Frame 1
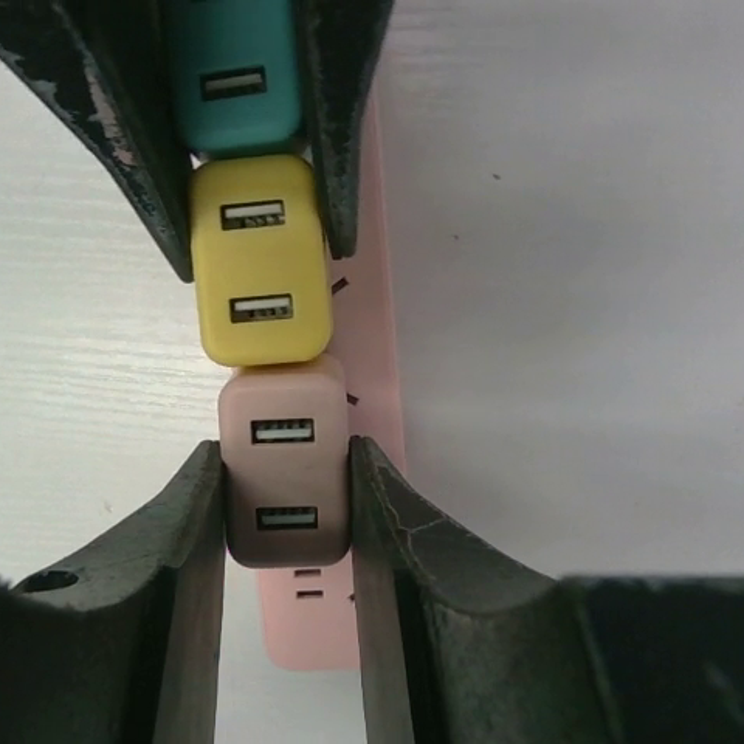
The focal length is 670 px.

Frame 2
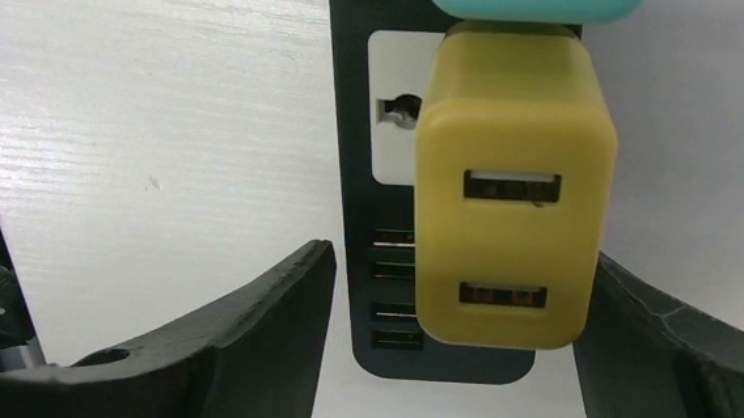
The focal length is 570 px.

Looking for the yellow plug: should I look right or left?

right

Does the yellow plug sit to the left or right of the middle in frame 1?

left

